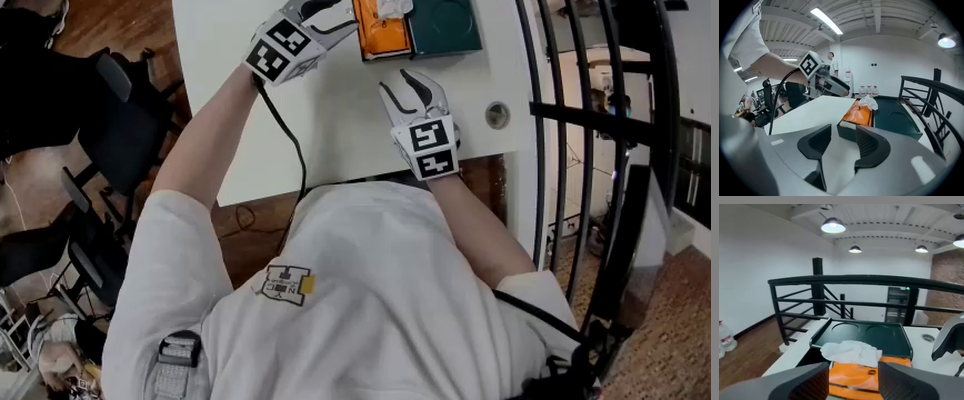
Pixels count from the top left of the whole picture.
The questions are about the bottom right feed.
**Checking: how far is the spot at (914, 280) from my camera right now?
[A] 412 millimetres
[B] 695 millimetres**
B

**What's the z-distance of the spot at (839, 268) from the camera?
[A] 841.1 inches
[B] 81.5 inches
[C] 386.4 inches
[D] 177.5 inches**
D

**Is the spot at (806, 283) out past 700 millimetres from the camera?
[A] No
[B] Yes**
B

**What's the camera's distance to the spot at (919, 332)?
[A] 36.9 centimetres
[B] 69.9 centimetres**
A

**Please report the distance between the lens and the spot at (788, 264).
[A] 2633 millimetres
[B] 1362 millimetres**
A

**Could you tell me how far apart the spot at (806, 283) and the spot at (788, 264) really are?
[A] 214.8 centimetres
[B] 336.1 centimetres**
A

